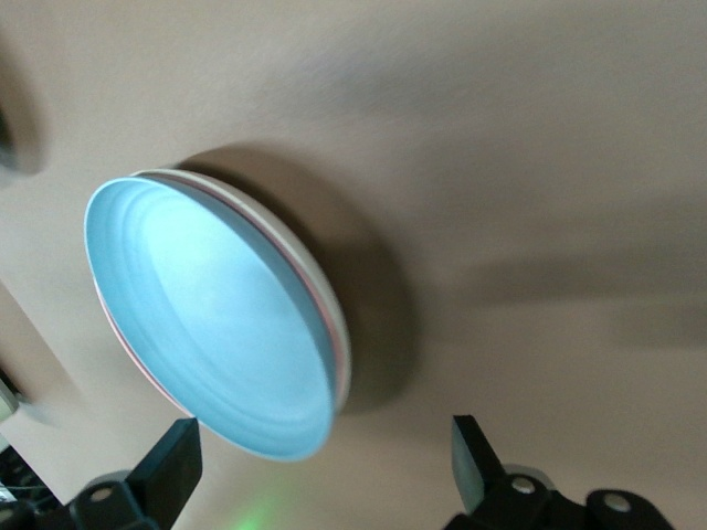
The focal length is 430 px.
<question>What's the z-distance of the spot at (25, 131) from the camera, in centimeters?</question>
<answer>It's about 32.9 centimeters away.</answer>
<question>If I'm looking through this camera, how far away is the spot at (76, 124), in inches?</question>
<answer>Around 11.6 inches.</answer>
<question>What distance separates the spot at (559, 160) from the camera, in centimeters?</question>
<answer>About 16.1 centimeters from the camera.</answer>
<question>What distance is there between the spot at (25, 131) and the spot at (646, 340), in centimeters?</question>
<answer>~43.0 centimeters</answer>
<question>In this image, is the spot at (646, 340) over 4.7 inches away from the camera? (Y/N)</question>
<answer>Y.</answer>
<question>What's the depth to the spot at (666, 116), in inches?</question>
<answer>Somewhere near 5.5 inches.</answer>
